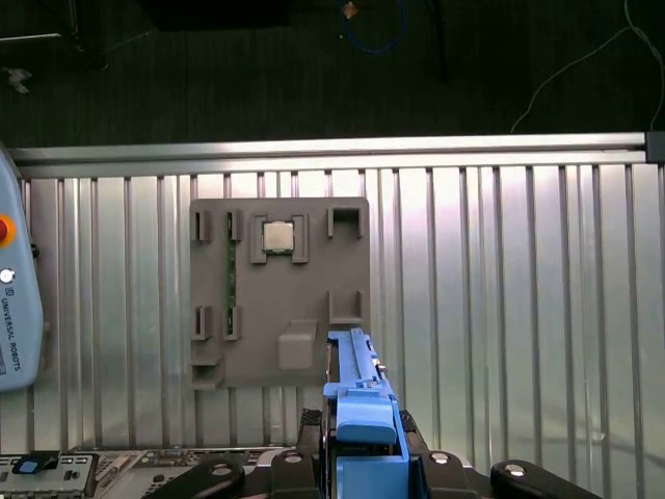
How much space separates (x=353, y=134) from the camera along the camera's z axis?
1305mm

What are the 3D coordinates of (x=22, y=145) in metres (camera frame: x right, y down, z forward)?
(-0.989, -0.347, 1.294)

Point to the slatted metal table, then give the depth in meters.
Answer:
(520, 292), 0.481 meters

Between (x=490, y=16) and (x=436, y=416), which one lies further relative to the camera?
(x=490, y=16)

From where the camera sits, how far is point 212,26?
129.9 centimetres

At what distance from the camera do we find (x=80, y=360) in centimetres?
47.6

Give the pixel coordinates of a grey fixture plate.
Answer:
(282, 301)

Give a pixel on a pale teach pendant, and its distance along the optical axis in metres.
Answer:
[16,301], 0.439 metres

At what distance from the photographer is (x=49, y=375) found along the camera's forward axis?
0.476 metres

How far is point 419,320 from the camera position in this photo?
479 millimetres

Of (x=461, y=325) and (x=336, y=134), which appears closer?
(x=461, y=325)

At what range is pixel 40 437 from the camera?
18.68 inches

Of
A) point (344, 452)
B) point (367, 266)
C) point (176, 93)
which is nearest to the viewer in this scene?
point (344, 452)

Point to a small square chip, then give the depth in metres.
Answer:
(277,237), 0.459 metres

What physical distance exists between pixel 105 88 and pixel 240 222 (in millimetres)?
1148

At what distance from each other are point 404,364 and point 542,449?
19.1 cm

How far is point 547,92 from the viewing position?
4.337 feet

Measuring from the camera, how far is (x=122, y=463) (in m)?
0.429

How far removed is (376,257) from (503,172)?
0.594ft

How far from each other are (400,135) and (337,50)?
34.1cm

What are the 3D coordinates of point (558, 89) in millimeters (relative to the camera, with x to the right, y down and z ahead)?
(734, -533, 1323)
